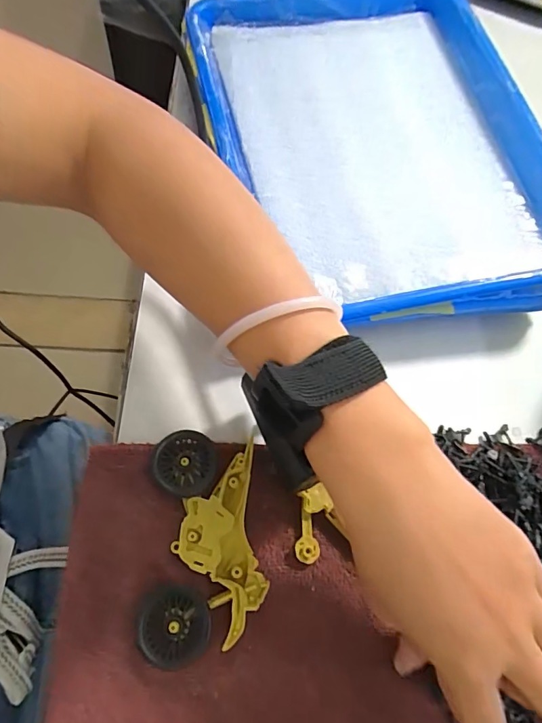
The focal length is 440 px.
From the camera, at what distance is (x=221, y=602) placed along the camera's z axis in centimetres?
23.3

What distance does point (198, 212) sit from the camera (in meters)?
0.199

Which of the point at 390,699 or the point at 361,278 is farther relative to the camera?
the point at 361,278

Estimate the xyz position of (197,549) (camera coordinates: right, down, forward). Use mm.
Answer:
(-40, 104, 242)

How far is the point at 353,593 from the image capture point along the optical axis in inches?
9.81

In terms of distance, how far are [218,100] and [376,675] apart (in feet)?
1.362

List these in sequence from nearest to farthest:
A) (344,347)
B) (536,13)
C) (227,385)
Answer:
(344,347) < (227,385) < (536,13)

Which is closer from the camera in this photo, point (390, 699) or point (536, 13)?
point (390, 699)

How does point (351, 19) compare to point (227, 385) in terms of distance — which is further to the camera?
point (351, 19)

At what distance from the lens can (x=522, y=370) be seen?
1.085 ft

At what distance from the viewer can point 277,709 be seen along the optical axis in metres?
0.223

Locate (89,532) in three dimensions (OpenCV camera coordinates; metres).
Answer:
(-0.102, 0.096, 0.244)

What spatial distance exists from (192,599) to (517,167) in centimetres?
38.7

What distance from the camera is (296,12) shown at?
0.411 metres

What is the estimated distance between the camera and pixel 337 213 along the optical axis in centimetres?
33.4

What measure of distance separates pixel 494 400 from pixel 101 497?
268mm

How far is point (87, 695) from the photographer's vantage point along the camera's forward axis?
214mm

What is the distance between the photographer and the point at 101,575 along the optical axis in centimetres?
23.7

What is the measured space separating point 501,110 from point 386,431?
1.059 feet

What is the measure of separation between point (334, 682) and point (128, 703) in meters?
0.105

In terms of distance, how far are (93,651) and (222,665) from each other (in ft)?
0.219

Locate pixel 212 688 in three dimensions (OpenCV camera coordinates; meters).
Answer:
(-0.030, 0.168, 0.224)

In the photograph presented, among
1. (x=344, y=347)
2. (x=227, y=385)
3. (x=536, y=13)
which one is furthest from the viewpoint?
(x=536, y=13)
